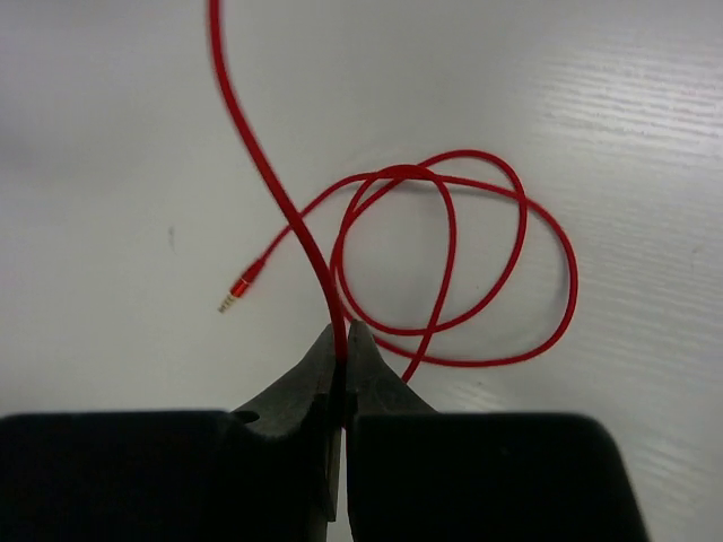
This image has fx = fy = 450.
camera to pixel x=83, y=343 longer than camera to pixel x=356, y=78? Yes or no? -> yes
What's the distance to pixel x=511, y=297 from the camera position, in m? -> around 0.193 m
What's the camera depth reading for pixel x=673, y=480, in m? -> around 0.179 m
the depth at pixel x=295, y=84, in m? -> around 0.217 m
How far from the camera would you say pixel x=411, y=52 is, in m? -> around 0.197 m
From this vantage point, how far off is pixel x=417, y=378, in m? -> around 0.211 m
